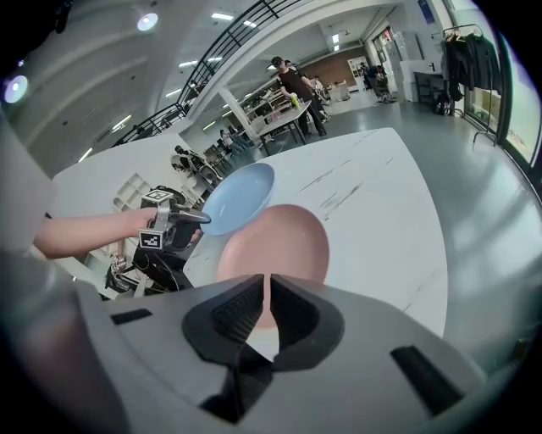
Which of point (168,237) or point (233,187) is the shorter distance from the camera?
Should be point (168,237).
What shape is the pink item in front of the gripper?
It is round.
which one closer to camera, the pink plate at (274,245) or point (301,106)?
The pink plate at (274,245) is the nearer one.
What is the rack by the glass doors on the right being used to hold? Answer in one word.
Clothes
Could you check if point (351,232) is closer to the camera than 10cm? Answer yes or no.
No
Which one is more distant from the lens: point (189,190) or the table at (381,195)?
That's point (189,190).
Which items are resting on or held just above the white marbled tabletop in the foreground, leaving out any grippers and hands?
There is a pink plate and a blue plate.
